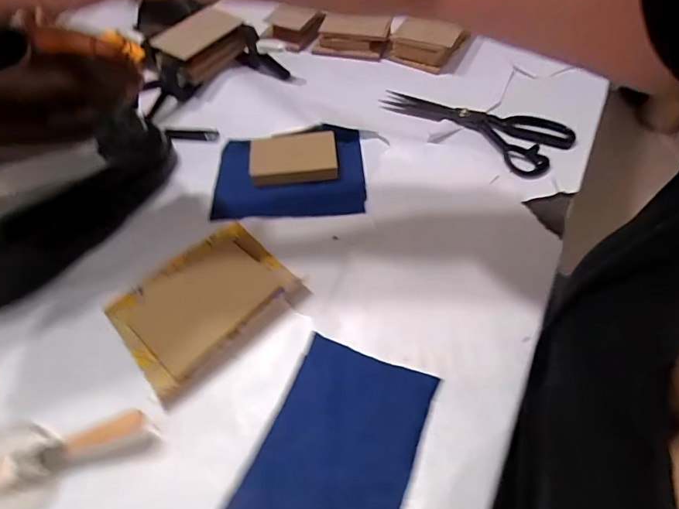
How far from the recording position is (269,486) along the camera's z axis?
0.36m

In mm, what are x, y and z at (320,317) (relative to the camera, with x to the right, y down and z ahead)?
(-19, 63, 447)

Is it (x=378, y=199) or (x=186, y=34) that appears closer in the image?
(x=378, y=199)

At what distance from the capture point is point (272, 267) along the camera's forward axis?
18.99 inches

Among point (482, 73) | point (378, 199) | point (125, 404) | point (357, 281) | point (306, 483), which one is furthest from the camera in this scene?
point (482, 73)

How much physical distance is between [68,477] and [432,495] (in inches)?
11.86

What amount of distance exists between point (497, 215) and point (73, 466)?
0.48 meters

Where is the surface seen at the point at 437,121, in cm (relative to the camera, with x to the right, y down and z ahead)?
(13.1, -17.8, 60.6)

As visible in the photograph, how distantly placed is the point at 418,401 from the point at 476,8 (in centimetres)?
31.0

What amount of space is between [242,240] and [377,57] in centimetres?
38.8

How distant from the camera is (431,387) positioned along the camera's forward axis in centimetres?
40.4

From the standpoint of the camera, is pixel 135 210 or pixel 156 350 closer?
pixel 156 350

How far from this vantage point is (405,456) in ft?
1.21

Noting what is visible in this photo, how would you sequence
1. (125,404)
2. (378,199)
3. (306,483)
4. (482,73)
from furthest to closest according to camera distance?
(482,73) → (378,199) → (125,404) → (306,483)

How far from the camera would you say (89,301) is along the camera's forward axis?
1.493 feet

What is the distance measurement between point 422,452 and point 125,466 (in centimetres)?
25.2

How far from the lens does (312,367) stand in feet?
1.38

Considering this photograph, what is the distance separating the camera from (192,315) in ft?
1.46

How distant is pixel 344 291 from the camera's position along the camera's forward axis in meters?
0.46

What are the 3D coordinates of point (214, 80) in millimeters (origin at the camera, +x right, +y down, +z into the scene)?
(-186, -257, 659)

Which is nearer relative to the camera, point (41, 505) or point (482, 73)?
point (41, 505)

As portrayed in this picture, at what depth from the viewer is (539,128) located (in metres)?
0.58

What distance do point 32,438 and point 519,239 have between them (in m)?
0.51
